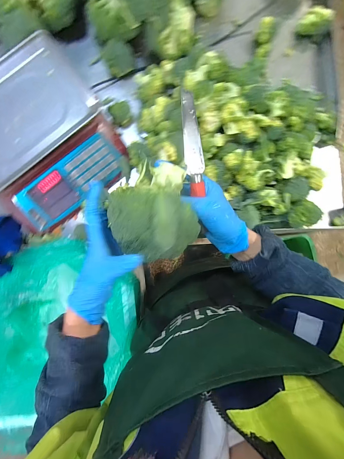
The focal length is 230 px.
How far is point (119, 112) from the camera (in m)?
0.57
